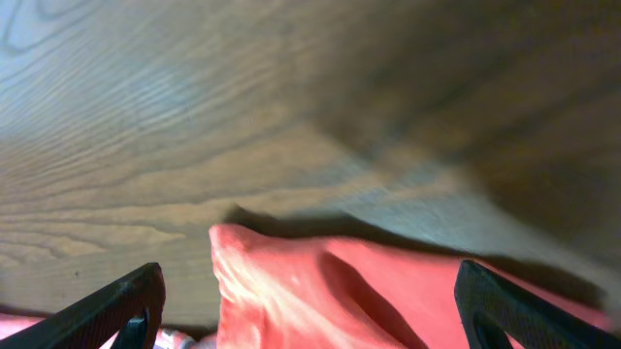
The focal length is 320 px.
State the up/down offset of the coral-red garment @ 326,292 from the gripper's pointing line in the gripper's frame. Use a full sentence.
In the wrist view, the vertical jog that puts the tool tip in line with the coral-red garment @ 326,292 is 4.5 centimetres down.
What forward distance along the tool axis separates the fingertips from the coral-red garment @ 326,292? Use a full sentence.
The approach depth from the fingertips to the coral-red garment @ 326,292 is about 4.4 centimetres.
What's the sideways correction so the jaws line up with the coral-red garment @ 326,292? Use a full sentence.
To line the gripper up with the coral-red garment @ 326,292, it needs to move 0.9 centimetres to the right.
